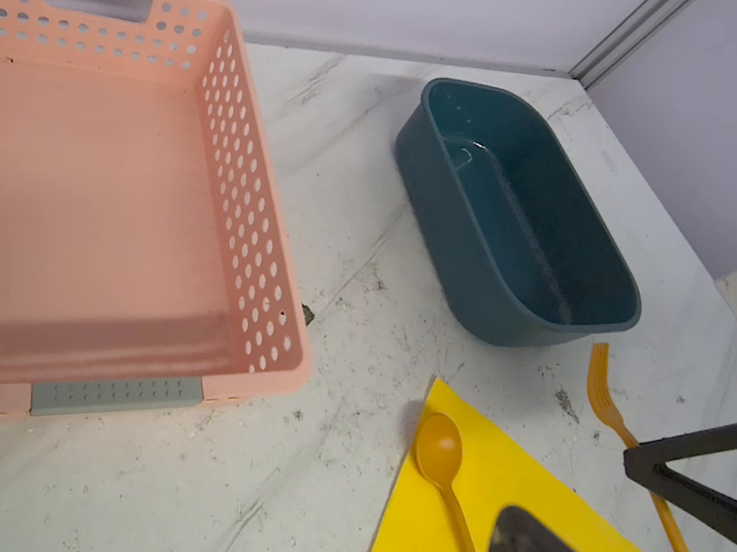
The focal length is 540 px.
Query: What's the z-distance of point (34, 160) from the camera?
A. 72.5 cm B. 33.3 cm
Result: B
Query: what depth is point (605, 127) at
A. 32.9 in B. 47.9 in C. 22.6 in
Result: A
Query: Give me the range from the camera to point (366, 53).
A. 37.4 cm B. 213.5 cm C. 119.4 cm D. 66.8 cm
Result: D
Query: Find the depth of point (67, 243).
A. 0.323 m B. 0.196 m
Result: A
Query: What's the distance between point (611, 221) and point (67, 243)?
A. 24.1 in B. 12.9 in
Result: A
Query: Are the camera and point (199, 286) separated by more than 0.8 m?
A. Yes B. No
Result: B
